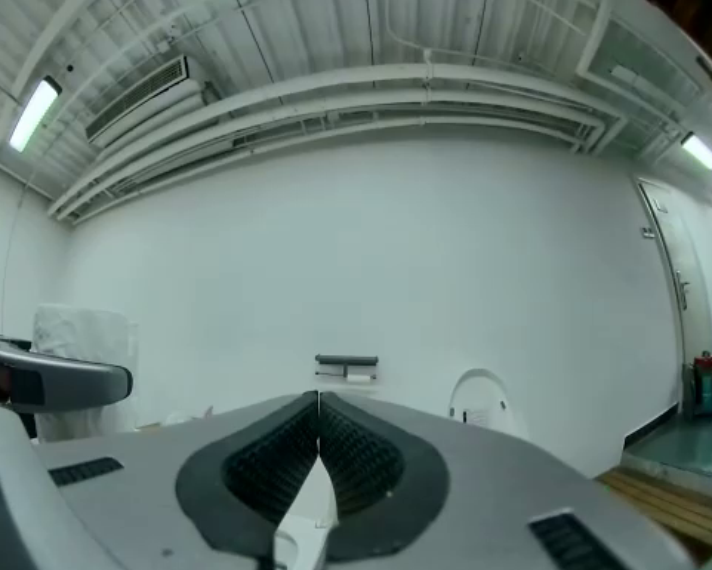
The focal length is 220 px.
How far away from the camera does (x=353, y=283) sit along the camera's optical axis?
4.373ft

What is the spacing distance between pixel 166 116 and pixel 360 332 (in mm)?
2133

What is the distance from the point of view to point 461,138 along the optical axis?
5.102ft

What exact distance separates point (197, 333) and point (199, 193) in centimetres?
123.9

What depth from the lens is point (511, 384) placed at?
3.810 feet

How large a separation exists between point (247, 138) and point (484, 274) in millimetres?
2054

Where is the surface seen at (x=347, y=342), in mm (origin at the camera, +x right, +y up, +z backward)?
(-46, -329, -1255)

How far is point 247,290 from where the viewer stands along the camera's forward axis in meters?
1.351

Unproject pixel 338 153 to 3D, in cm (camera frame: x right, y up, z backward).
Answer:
(-11.2, 101.7, -156.8)

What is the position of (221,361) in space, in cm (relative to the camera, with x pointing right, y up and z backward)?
(-86.2, -51.7, -125.3)

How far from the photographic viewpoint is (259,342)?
1.273m

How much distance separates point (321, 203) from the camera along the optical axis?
1.470 metres

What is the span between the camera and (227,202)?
5.018ft

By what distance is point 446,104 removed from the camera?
1.419 m

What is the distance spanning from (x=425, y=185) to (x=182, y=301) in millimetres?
1955

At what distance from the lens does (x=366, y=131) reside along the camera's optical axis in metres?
1.604

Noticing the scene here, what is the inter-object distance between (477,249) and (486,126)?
1186 mm

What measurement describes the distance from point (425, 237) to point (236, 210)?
1.382 meters
